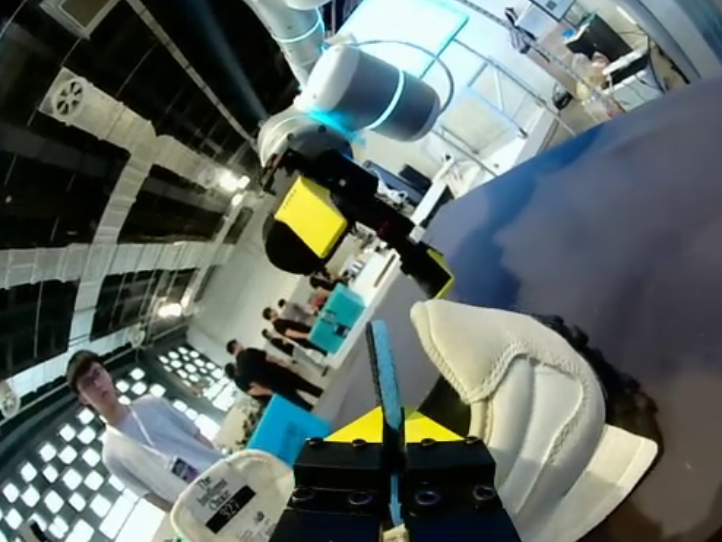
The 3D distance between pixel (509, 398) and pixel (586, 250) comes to 18.7 cm.
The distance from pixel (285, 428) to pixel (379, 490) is 53.2 cm.
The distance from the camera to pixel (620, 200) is 18.3 cm.
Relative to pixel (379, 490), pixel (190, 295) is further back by 669.9 cm.
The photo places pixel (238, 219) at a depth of 675.9 cm.
